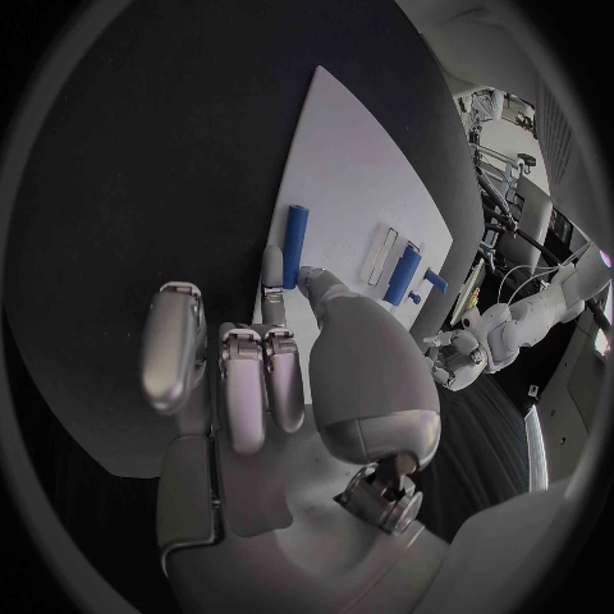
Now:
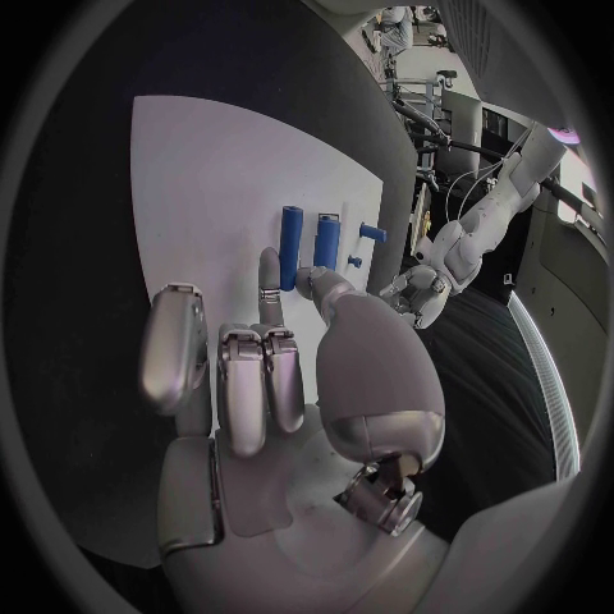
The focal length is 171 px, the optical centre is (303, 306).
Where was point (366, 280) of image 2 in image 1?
[413, 320]
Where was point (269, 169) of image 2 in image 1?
[384, 183]
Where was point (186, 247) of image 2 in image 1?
[312, 204]
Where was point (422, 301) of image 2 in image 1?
[458, 365]
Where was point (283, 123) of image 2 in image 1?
[402, 152]
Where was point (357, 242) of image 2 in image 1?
[420, 282]
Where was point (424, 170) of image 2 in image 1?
[485, 246]
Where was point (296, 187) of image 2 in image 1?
[396, 209]
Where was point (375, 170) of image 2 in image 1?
[449, 226]
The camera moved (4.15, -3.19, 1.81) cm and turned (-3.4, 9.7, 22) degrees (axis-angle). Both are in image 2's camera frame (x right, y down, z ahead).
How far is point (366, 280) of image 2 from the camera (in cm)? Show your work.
Match in image 1: (413, 320)
Lens distortion: too large to triangulate
Depth by eye ≈ 36.8 cm
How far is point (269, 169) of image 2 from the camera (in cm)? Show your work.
Match in image 1: (384, 183)
Lens distortion: too large to triangulate
Depth by eye ≈ 12.5 cm
